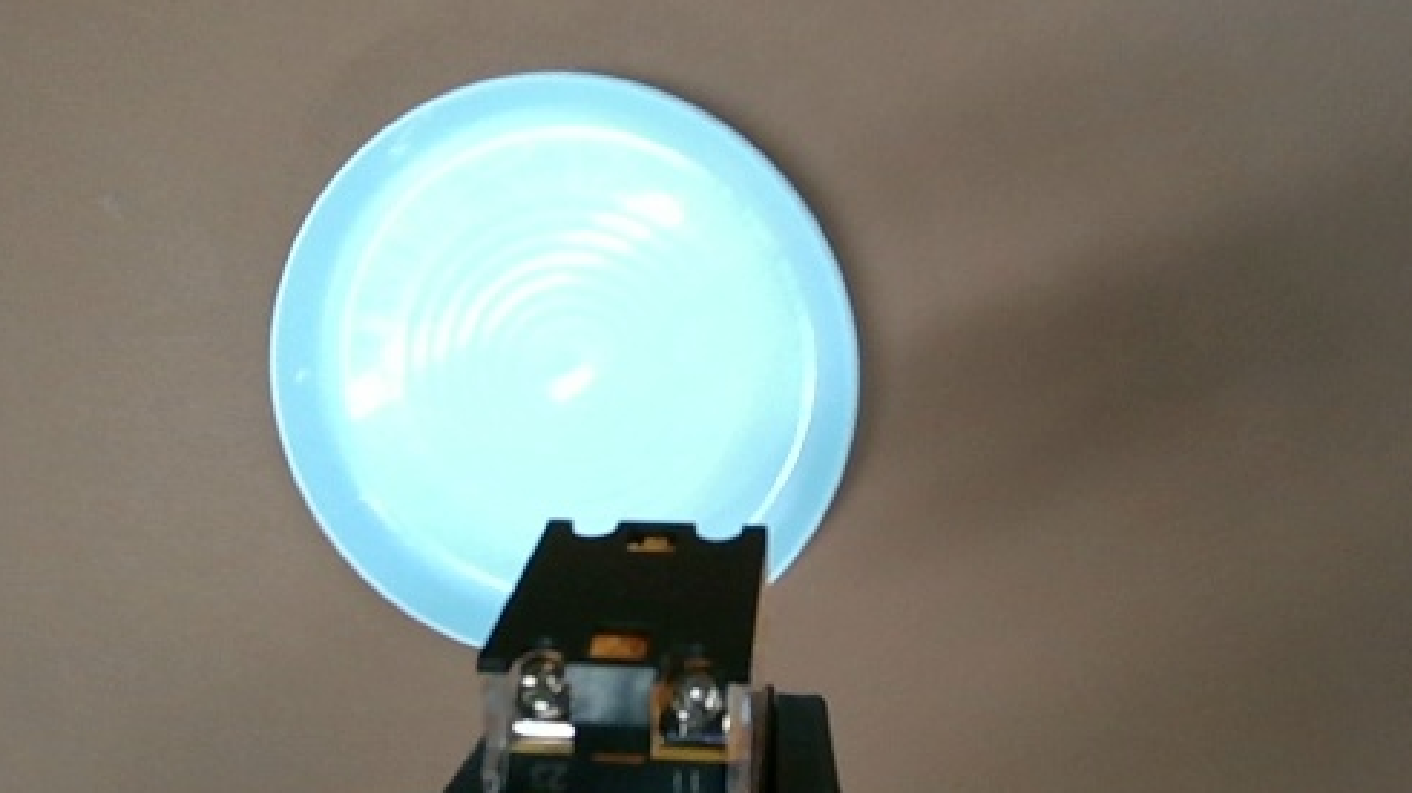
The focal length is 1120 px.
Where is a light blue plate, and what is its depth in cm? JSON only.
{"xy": [562, 303], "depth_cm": 35.3}
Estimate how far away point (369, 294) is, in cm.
35.5
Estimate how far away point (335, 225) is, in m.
0.347
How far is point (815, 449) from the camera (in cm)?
34.6
